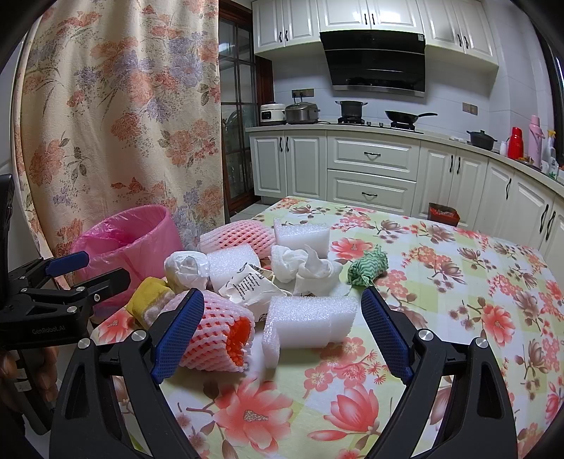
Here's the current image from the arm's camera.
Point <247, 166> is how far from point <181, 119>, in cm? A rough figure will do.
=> 172 centimeters.
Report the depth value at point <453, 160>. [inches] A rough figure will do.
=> 46 inches.
